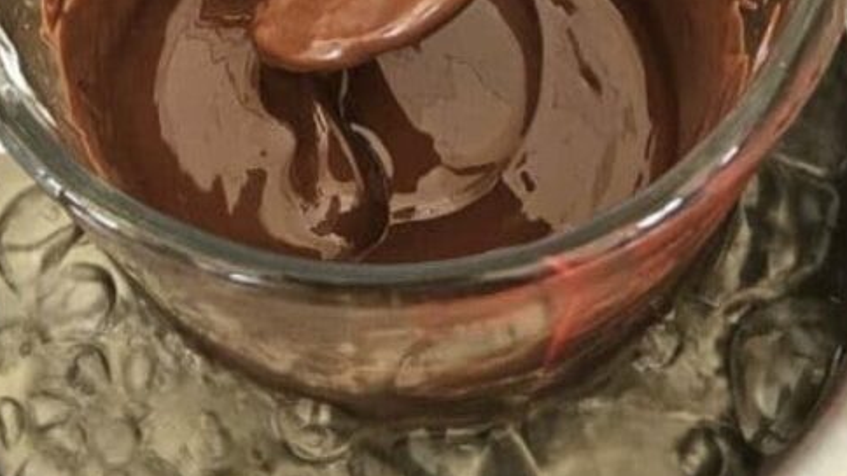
The object referred to as the water bubble at pixel (781, 370) is roughly 0.023 meters long.
The water bubble at pixel (781, 370) is roughly 0.015 meters across.
